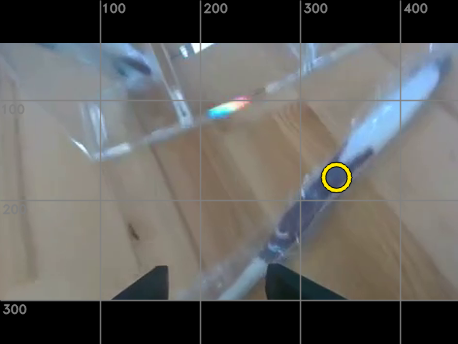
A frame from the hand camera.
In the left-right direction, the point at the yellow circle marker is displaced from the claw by 5.1 centimetres to the right.
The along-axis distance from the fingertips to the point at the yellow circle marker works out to 3.5 centimetres.
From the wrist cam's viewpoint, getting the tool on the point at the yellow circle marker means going up.
